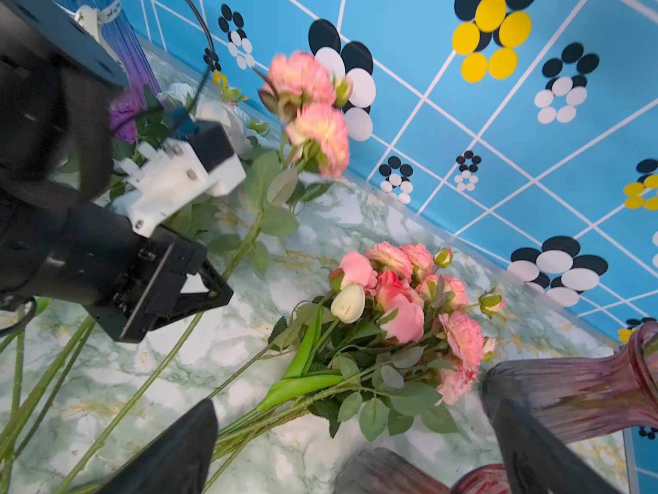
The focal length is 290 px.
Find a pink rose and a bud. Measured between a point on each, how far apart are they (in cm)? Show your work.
Pink rose: at (382, 254), depth ~ 42.9 cm
Bud: at (348, 304), depth ~ 33.7 cm
Offset in the image plane ~ 7.4 cm
Depth offset = 42.9 - 33.7 = 9.2 cm
Total distance = sqrt(offset in the image plane**2 + depth offset**2) = sqrt(7.4**2 + 9.2**2) = 11.8 cm
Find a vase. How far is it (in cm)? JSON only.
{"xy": [588, 399], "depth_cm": 29.7}
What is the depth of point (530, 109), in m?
0.39
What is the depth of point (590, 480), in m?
0.06
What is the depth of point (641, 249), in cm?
45.6
